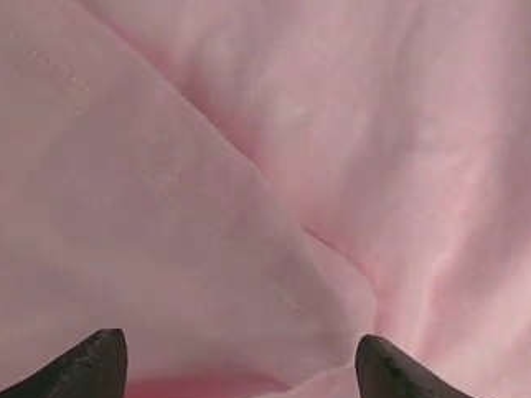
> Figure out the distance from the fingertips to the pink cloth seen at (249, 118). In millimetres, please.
approx. 62 millimetres
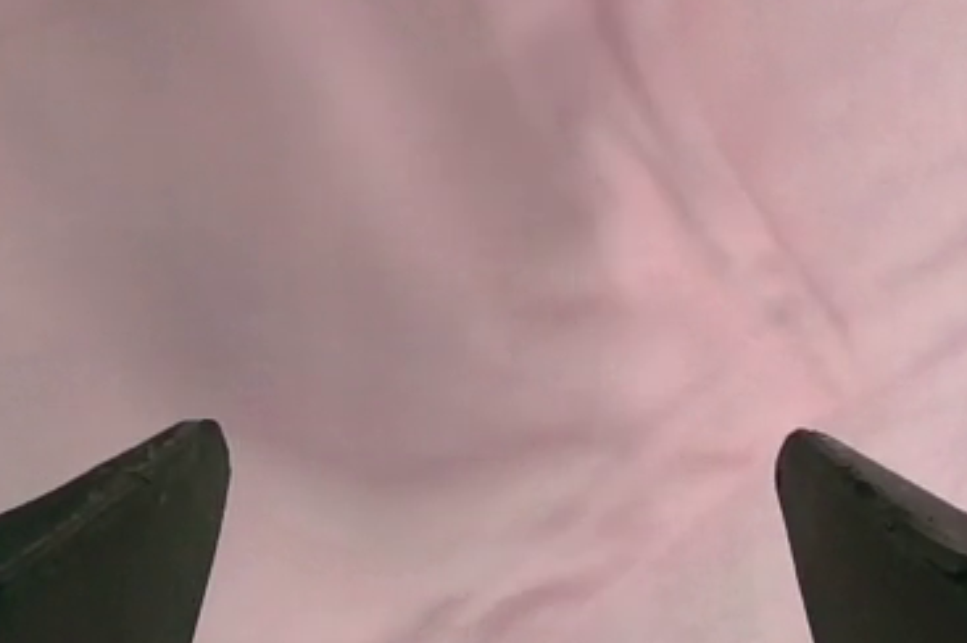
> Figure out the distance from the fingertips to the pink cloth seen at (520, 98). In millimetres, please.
approx. 76 millimetres
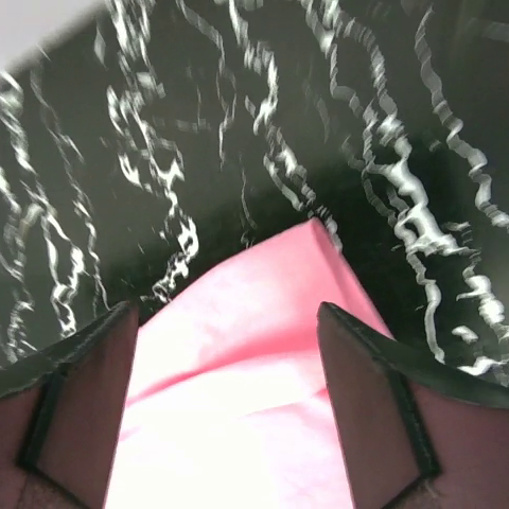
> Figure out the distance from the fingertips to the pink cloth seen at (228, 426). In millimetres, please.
approx. 179 millimetres
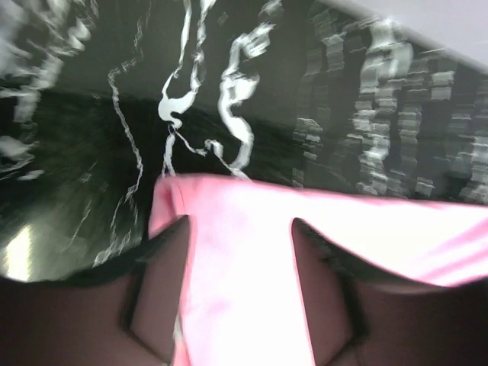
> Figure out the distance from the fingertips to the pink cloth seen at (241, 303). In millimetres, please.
approx. 93 millimetres
